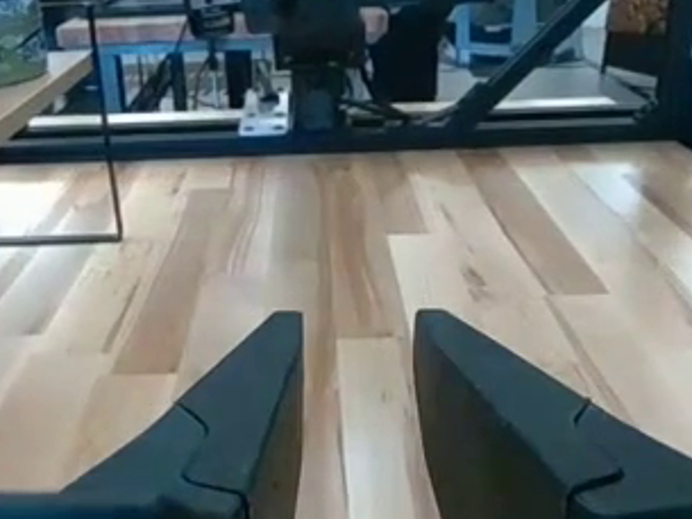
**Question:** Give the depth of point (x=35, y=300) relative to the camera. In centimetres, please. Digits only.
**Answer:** 47.0

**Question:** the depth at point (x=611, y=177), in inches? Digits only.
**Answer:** 25.5

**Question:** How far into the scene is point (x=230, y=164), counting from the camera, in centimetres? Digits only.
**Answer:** 70.0

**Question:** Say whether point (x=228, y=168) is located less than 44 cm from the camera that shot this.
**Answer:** nope

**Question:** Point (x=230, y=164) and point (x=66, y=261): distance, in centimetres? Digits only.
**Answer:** 22.4

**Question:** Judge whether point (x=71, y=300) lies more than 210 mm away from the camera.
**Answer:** yep

